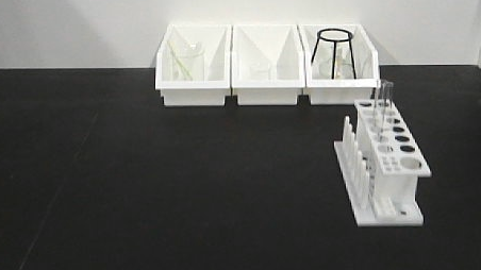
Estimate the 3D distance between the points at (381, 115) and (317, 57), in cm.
42.8
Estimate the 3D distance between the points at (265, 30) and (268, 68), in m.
0.093
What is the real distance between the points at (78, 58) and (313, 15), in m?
0.592
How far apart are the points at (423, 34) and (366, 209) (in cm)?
63.8
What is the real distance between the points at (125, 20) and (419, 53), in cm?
73.1
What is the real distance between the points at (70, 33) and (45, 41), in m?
0.072
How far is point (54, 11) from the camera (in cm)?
128.1
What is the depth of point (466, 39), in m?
1.337
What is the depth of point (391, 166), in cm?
79.6
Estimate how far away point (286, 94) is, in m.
1.139
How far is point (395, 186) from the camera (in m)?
0.841
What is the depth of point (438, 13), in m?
1.302
